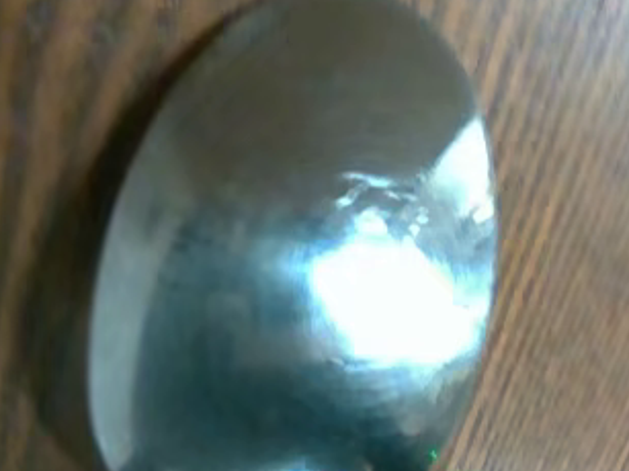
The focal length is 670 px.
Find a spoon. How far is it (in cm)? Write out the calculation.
Pixel: (296, 287)
Endpoints: (97, 285), (478, 356)
Apparent span = sqrt((478 - 97)^2 + (356 - 285)^2) = 388 px
Physical span ≈ 4.5 cm
Depth = focal length * physical span / apparent span = 670 * 4.5 / 388 = 7.8 cm
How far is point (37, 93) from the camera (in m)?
0.073
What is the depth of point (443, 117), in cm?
7.1
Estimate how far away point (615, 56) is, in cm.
7.4
